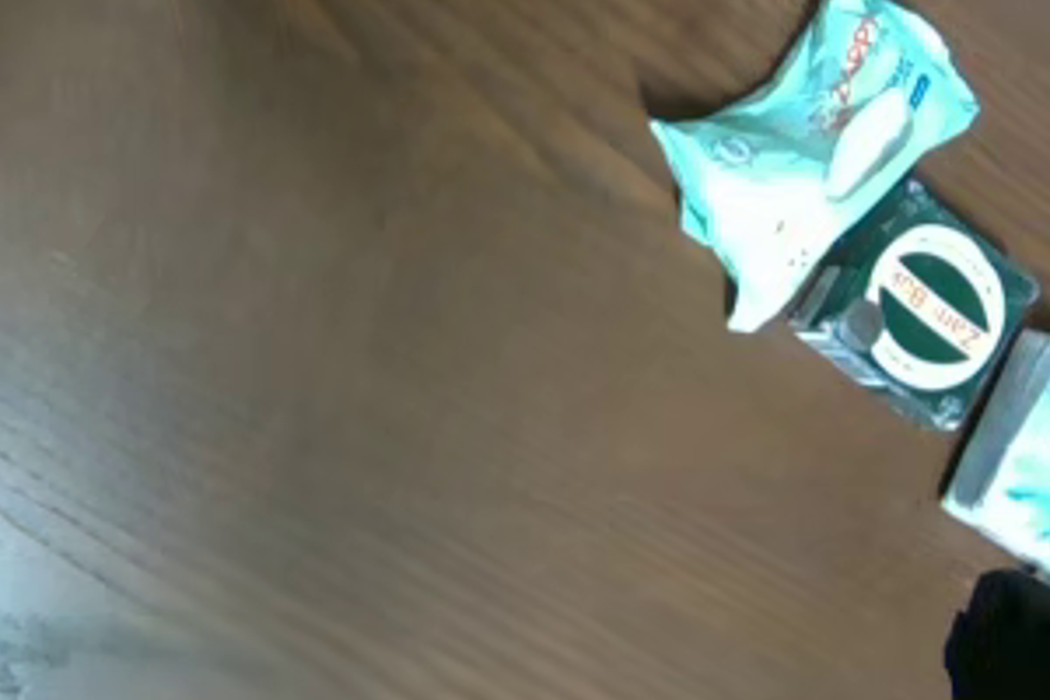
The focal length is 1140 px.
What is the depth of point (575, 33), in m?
0.380
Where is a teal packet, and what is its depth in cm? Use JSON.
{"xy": [785, 162], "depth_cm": 36.2}
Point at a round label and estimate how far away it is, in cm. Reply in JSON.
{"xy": [932, 285], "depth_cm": 38.4}
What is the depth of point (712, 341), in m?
0.392
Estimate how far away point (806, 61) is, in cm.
38.3
